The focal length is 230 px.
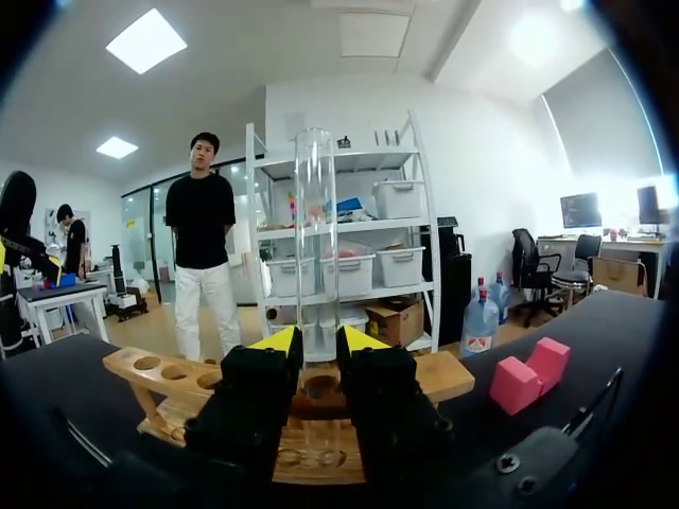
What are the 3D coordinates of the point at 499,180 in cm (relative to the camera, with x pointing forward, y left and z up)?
(164.5, -170.2, 65.3)

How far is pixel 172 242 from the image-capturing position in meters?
3.41

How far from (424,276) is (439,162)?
103.0 cm

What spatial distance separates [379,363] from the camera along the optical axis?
0.244 feet

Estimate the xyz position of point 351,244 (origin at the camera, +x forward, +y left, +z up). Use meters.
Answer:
(1.231, -0.142, 0.015)

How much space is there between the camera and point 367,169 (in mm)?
1718

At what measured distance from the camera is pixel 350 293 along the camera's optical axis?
1.25 metres

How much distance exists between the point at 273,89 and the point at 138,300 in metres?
3.58

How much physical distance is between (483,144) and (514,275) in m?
1.29

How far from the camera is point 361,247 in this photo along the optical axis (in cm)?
122.3

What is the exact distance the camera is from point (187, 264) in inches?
48.19

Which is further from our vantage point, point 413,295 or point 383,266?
point 413,295

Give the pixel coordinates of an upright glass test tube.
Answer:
(315, 234)

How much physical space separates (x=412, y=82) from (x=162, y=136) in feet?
11.07

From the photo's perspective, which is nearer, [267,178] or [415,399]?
[415,399]

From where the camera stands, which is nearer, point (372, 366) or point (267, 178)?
point (372, 366)

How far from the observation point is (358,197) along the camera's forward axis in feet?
5.86

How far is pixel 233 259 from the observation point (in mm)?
3257
